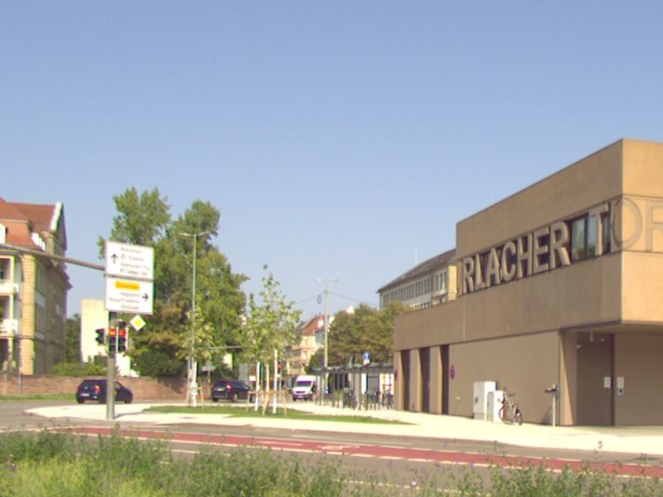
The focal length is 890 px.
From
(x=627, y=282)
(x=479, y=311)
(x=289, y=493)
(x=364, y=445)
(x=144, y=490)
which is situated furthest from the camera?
(x=479, y=311)

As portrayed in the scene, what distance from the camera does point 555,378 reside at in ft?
84.2

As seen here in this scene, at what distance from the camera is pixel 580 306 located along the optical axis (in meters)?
24.3

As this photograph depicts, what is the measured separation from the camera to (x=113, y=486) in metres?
8.74

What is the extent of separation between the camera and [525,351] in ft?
91.3

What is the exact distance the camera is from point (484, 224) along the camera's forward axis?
3213cm

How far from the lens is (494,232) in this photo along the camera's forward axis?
1224 inches

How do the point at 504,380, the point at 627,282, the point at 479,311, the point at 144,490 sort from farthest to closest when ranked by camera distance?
1. the point at 479,311
2. the point at 504,380
3. the point at 627,282
4. the point at 144,490

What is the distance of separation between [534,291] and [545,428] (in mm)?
4226

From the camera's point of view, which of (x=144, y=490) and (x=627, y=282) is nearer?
(x=144, y=490)

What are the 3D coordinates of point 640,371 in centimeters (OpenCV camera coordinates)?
(942, 357, 2589)

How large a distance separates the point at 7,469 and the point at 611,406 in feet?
63.8

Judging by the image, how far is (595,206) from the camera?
23.8 m

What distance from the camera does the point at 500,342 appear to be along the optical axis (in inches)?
1179

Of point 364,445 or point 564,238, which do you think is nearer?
point 364,445

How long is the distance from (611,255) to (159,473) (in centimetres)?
1640

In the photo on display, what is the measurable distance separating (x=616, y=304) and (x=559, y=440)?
12.3 feet

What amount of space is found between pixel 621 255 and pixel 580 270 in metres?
2.18

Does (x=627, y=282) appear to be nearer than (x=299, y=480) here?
No

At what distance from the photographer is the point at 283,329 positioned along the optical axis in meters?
35.9

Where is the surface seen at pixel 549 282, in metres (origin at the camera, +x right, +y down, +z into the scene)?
(6.67, 0.98, 26.39)

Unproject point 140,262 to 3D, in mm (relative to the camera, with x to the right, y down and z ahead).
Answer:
(-6660, 561, 32721)

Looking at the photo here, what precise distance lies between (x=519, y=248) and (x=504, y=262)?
4.58 ft
